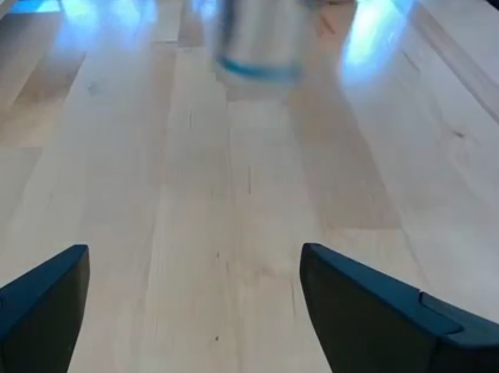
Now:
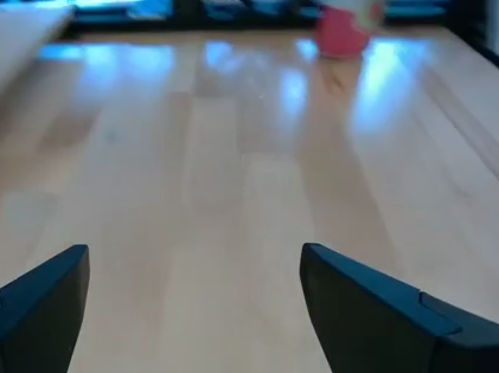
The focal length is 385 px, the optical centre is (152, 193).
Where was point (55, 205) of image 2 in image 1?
[37, 160]
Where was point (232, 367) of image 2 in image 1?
[223, 310]
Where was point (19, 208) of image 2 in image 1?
[0, 165]
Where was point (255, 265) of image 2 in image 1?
[245, 211]
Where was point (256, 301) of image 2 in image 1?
[246, 246]
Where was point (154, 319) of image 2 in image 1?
[143, 267]
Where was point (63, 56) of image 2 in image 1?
[40, 9]
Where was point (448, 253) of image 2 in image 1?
[439, 193]
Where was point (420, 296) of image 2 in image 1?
on the gripper
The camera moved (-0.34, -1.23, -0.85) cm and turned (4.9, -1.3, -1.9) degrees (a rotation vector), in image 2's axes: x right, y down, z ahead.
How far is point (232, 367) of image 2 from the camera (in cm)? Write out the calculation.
Match in image 1: (223, 310)
Lens distortion: small
Without the rotation = (223, 310) rotated by (-4.9, 1.3, 1.9) degrees = (230, 350)
Parallax in y = 350 - 367 = -17 px
Pixels from centre = 350 - 193 = 157 px
Depth = (focal length · move down - pixels from centre · move ahead) / parallax = (385 · (-1.23) - 157 · (-0.85)) / (-17) = (-473.55 - (-133.45)) / (-17) = -340.1 / (-17) = 20.0 cm
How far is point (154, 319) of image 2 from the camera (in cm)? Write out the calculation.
Match in image 1: (143, 267)
Lens distortion: small
Without the rotation = (143, 267) rotated by (-4.9, 1.3, 1.9) degrees = (149, 302)
Parallax in y = 302 - 319 = -17 px
Pixels from centre = 302 - 193 = 109 px
Depth = (focal length · move down - pixels from centre · move ahead) / parallax = (385 · (-1.23) - 109 · (-0.85)) / (-17) = (-473.55 - (-92.65)) / (-17) = -380.9 / (-17) = 22.4 cm
